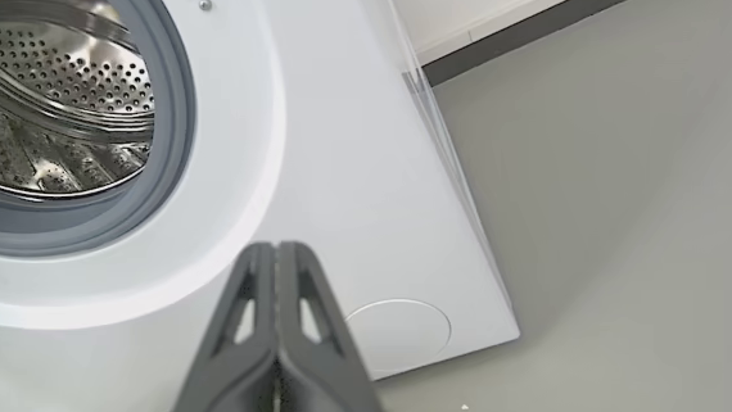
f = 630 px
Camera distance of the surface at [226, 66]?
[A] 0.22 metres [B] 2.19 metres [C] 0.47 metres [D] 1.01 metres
[C] 0.47 metres
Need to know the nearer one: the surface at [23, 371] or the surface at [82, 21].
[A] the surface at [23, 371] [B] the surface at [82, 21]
[A] the surface at [23, 371]
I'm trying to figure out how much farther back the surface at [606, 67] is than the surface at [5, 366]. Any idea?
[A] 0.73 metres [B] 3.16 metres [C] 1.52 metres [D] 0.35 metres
[D] 0.35 metres
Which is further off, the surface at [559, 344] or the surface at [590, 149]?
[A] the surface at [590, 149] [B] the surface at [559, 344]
[A] the surface at [590, 149]
